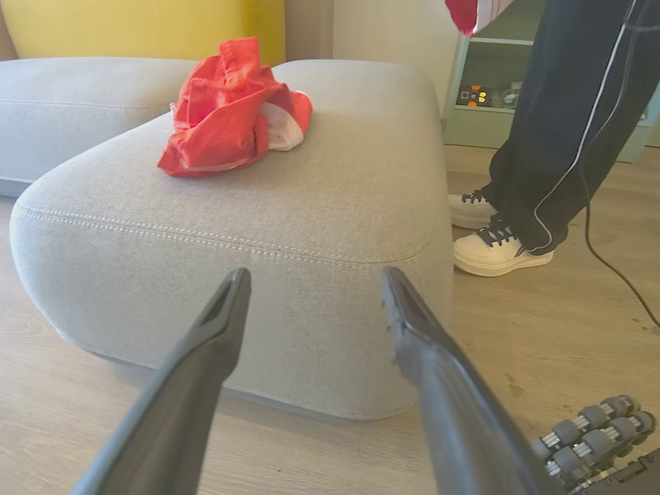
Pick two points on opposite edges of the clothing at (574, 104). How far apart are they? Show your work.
Real size ~ 22.2 cm
Opposite edges: (524, 78), (630, 134)
Apparent size = sqrt((630 - 524)**2 + (134 - 78)**2) = 120 px
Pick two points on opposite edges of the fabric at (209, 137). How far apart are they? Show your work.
Real size ~ 15.9 cm
Opposite edges: (168, 174), (275, 80)
Apparent size = sqrt((275 - 168)**2 + (174 - 80)**2) = 142 px
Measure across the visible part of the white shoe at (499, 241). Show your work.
Real size ~ 12.8 cm
Opposite edges: (494, 221), (507, 272)
Apparent size = sqrt((507 - 494)**2 + (272 - 221)**2) = 53 px
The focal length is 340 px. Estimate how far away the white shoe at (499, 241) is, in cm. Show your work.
Depth = focal length * real size / apparent size = 340 * 12.8 / 53 = 82.1 cm
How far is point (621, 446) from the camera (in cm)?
32.4
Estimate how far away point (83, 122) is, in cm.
76.5
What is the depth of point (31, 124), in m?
0.801
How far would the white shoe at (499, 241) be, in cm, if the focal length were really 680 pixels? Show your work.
Depth = focal length * real size / apparent size = 680 * 12.8 / 53 = 164.2 cm
